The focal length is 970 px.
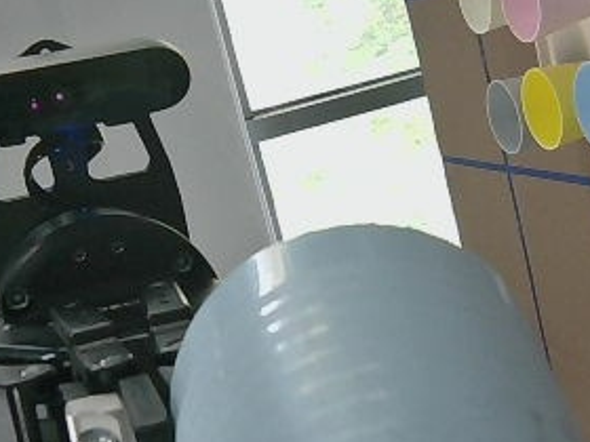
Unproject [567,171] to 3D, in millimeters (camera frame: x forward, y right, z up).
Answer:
(1080, 298, 54)

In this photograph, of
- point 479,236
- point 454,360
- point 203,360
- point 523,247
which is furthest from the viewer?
point 479,236

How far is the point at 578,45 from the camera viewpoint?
97.1 centimetres

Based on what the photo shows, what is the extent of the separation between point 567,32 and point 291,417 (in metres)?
0.909

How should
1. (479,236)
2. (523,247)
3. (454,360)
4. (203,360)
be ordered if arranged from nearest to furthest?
1. (454,360)
2. (203,360)
3. (523,247)
4. (479,236)

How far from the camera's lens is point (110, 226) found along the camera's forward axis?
0.969ft

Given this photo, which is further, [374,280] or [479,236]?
[479,236]

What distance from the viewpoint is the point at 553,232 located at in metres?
1.161

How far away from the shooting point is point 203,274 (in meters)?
0.304

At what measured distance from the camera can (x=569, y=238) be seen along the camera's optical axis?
112.2cm

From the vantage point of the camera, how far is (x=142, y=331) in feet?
0.823

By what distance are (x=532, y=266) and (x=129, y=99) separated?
1.014 meters

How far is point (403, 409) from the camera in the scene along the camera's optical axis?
136mm

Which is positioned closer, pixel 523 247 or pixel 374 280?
pixel 374 280

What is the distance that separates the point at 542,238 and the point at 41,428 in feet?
3.440

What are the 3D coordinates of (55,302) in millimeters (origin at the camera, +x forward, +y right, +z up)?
(293, -73, -25)

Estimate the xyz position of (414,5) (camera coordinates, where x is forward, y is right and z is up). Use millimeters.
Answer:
(1400, 170, 309)

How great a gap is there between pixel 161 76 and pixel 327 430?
199mm

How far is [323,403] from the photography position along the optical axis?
14.1 cm

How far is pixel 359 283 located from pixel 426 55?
1289mm

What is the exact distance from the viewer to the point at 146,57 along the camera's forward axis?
1.019 feet

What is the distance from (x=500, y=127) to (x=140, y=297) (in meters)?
0.801
